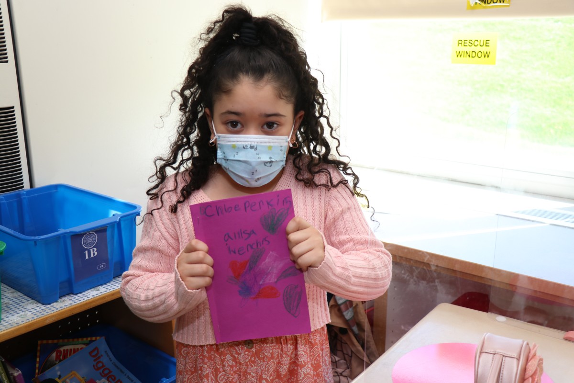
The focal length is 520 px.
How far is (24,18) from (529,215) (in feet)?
5.20

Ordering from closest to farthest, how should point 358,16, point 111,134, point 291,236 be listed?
point 291,236 < point 111,134 < point 358,16

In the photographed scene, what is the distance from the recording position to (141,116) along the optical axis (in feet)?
6.65

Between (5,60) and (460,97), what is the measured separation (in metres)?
1.68

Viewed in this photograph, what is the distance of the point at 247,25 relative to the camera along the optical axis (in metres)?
1.06

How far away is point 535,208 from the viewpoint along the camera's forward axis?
1272mm

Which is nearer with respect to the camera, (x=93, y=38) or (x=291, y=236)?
(x=291, y=236)

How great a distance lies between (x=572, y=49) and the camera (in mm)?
1815

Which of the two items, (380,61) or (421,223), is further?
(380,61)

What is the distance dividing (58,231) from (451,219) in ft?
3.93

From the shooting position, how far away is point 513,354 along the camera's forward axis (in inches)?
34.5

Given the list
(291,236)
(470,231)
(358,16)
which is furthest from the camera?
(358,16)

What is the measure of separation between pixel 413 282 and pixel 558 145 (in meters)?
0.52

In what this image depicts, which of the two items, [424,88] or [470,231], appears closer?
[470,231]

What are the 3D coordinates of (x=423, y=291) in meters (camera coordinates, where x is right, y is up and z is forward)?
(0.35, -0.26, 1.33)

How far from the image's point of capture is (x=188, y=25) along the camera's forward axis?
6.93 feet

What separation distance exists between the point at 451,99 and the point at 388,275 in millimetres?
1362

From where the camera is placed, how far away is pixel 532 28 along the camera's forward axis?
191 cm

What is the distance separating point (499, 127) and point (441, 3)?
1.82 feet

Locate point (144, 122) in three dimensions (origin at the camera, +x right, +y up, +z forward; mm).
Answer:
(-562, 272, 2041)

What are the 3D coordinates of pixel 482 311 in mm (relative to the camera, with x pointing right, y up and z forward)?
(443, -273, 1176)

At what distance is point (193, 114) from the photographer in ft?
3.84

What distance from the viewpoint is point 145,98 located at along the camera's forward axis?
2.03 meters
